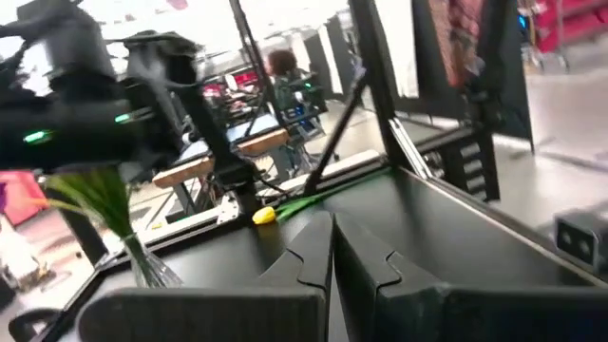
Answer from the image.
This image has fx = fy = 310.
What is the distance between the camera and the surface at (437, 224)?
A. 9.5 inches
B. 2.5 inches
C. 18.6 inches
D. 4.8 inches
C
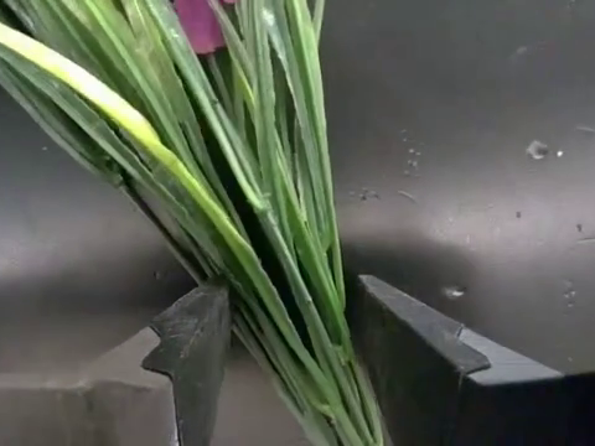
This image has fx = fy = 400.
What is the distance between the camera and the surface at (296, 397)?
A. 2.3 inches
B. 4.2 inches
B
